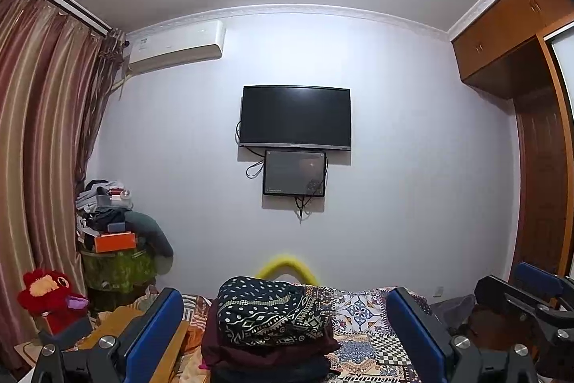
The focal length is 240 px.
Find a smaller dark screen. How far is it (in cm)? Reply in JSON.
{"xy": [294, 173], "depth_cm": 146.1}
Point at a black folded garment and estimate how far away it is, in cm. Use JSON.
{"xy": [264, 382], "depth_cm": 39.0}
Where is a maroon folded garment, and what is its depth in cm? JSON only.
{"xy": [260, 352], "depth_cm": 38.6}
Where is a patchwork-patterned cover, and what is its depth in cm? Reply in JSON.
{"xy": [368, 366], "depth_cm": 50.4}
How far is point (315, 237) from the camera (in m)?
1.563
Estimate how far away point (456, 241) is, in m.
1.534
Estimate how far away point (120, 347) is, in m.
0.068
